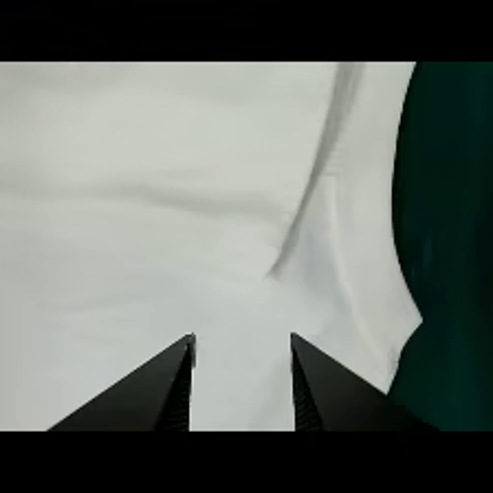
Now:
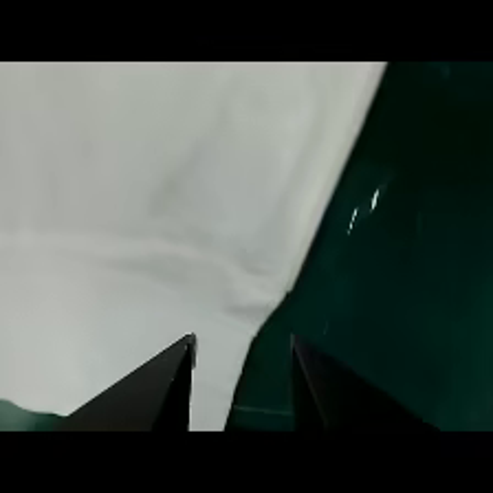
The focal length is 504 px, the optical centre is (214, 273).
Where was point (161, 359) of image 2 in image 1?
on the gripper
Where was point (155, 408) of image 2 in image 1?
on the gripper
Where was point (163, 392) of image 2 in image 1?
on the gripper
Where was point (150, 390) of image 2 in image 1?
on the gripper
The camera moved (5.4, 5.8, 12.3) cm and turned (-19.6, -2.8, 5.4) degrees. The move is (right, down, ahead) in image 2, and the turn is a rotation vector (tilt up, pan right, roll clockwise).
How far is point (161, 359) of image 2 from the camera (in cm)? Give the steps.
Match in image 1: it moves with the camera, so can't triangulate
Depth ≈ 14.4 cm
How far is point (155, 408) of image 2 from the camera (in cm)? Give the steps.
Match in image 1: it moves with the camera, so can't triangulate
Depth ≈ 11.7 cm
